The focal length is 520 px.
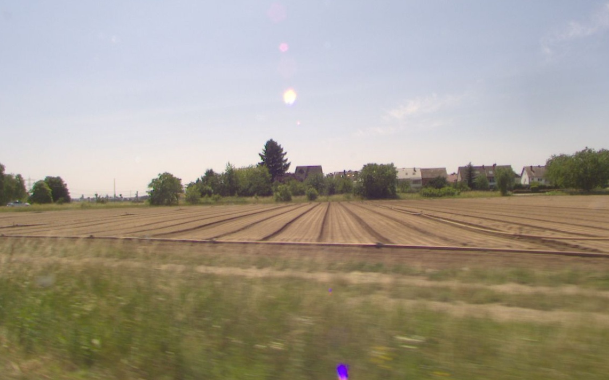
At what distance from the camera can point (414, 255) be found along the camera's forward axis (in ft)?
40.5

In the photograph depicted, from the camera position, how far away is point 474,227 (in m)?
23.5

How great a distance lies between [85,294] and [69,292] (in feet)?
1.29

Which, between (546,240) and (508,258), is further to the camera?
(546,240)

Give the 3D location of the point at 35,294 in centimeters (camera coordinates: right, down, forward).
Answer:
(-331, 125, 647)

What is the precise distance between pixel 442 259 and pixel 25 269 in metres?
7.66

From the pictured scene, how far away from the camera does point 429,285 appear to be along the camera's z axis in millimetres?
7983

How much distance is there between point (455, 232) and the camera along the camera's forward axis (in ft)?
68.6

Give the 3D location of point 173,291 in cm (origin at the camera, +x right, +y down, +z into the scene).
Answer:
(-152, 113, 607)

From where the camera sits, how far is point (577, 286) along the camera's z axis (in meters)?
8.01

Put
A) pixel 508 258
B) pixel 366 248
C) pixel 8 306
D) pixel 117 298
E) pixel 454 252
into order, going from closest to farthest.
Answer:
pixel 117 298 < pixel 8 306 < pixel 508 258 < pixel 454 252 < pixel 366 248

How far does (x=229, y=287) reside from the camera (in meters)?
5.72

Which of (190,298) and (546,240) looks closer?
(190,298)

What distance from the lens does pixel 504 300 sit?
6.83m

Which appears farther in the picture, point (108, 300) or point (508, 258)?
point (508, 258)

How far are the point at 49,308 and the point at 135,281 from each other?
38.7 inches

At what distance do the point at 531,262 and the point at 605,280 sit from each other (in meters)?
2.28

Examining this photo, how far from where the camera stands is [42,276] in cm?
750

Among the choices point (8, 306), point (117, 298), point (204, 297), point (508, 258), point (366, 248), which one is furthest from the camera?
point (366, 248)

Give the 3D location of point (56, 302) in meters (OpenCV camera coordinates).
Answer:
(-3.05, 1.34, 6.45)

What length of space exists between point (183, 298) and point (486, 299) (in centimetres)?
391

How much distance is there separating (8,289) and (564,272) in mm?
8261

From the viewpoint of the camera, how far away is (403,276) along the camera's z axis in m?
7.65
